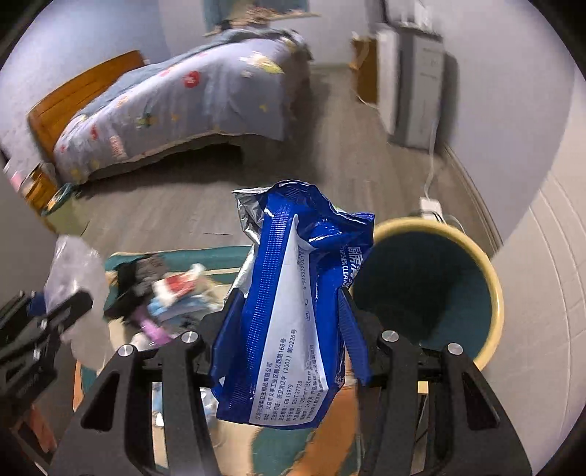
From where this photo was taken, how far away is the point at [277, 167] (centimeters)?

90.8 cm

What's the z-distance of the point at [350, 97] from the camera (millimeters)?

1454 mm

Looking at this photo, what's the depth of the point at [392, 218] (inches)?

26.3 in

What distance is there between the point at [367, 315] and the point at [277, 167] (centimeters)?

88.8 cm

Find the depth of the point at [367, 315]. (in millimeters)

89 mm

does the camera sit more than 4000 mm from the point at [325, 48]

no

